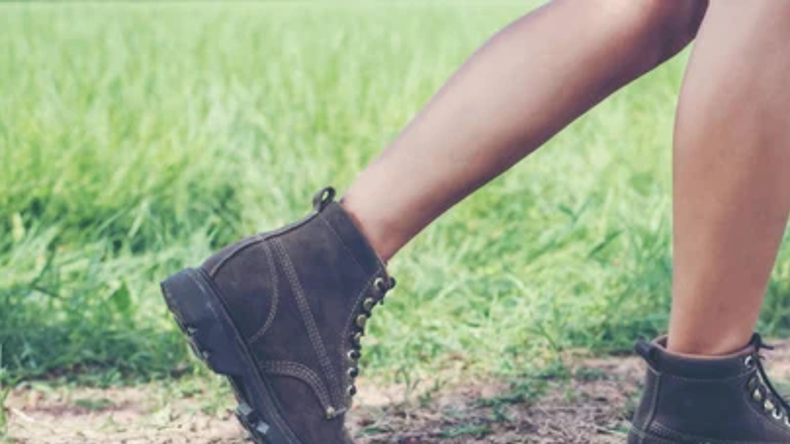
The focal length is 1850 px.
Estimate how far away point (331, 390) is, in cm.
184.0
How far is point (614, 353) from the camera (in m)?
2.545
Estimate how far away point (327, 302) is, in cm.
182.5
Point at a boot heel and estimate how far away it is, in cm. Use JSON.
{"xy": [204, 321], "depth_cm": 178.3}
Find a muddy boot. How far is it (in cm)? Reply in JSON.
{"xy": [292, 341], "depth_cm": 181.9}
